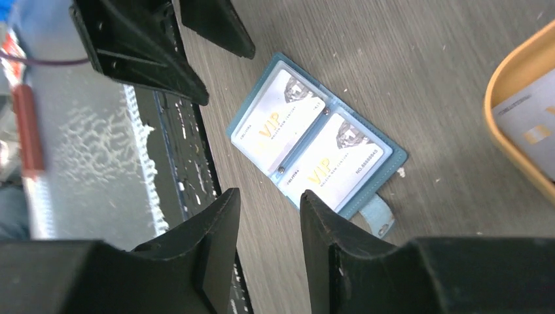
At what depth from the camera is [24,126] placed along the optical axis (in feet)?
1.99

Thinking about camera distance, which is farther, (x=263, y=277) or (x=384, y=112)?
(x=263, y=277)

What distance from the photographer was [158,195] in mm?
388

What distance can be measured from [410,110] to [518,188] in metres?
0.09

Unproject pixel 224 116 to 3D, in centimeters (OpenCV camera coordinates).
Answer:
(-5.6, -5.1, 32.5)

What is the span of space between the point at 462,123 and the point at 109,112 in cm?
47.7

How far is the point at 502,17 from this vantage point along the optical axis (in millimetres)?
188

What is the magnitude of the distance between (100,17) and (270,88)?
0.462 ft

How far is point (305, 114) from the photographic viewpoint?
253 mm

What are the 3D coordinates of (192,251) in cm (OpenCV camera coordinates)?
(-2.0, 2.2, 6.7)

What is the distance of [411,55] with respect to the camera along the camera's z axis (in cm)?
21.9

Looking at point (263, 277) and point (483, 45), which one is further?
point (263, 277)

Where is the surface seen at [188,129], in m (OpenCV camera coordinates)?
(-0.109, -0.039, 0.359)

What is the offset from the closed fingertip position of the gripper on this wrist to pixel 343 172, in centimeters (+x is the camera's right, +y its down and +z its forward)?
(6.1, -0.8, 9.0)

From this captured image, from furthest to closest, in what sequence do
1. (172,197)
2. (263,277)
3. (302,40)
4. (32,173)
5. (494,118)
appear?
(32,173) → (172,197) → (263,277) → (302,40) → (494,118)

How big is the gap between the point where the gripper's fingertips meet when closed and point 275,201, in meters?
0.14

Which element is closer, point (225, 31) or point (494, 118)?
point (494, 118)

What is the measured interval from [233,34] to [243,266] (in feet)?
0.78

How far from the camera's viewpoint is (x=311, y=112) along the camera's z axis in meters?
0.25

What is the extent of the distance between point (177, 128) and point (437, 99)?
0.965 feet

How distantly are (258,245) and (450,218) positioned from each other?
0.597 ft

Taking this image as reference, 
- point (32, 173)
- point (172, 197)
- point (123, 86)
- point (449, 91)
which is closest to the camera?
point (449, 91)

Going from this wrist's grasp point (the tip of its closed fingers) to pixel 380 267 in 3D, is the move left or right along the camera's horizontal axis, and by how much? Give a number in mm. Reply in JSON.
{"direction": "right", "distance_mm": 20}

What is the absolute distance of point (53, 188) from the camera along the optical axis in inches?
22.81

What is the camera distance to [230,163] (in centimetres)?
32.2

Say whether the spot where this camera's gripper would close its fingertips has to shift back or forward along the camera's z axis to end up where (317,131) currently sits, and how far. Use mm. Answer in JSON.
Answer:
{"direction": "forward", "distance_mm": 102}

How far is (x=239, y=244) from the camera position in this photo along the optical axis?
316mm
